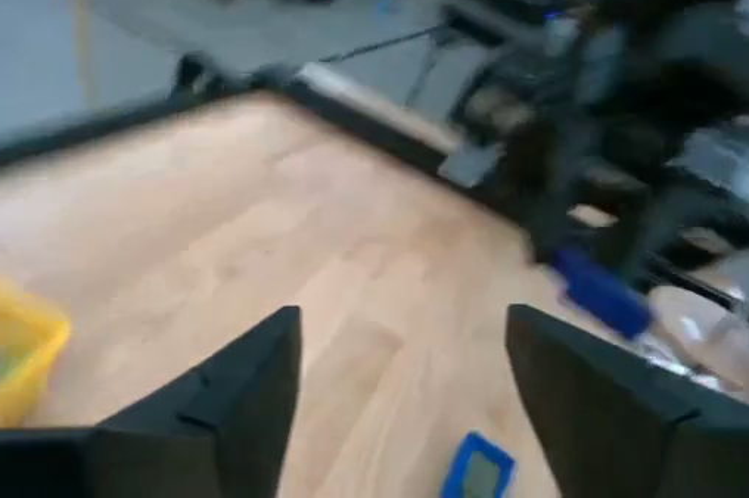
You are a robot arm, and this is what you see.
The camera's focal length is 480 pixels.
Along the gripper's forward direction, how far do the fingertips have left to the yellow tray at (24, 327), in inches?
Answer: 4.7
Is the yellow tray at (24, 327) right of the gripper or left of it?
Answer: left
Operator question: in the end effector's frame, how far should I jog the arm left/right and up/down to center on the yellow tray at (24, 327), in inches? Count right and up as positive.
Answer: [-7.3, -2.9]
